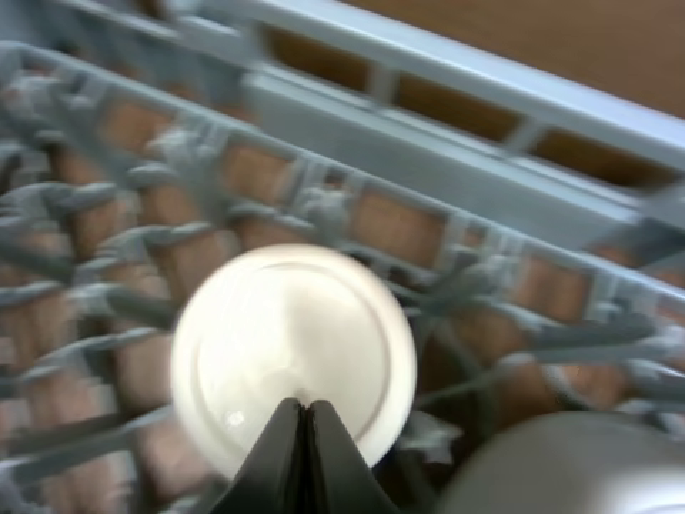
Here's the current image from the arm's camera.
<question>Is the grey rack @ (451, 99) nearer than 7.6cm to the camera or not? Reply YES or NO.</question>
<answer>NO</answer>
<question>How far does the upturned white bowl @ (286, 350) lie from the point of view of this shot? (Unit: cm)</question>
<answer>10.4</answer>
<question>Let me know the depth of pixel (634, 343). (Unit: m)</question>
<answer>0.156</answer>
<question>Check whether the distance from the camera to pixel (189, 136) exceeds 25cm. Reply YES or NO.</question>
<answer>NO</answer>
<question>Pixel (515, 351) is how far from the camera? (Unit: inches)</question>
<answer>8.5</answer>
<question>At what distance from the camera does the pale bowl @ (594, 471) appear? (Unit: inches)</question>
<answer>5.4</answer>
